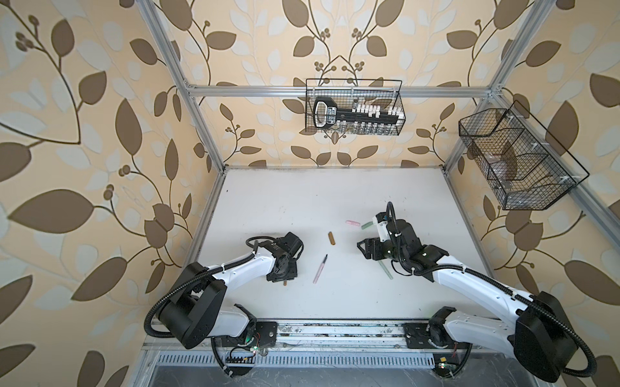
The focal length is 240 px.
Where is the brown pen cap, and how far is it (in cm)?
(332, 240), 95.7 cm
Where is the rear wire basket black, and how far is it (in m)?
(335, 106), 0.830 m
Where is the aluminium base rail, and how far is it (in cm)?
(300, 344), 73.8 cm
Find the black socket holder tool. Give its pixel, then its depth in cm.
(358, 119), 85.5 cm
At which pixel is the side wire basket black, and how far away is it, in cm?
(498, 140), 87.0 cm
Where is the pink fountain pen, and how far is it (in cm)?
(320, 271), 88.3 cm
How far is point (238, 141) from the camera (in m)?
1.141
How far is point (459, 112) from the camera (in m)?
1.012
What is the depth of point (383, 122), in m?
0.874
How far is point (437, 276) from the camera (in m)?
0.563
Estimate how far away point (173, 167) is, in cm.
91.8
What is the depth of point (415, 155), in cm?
119.5
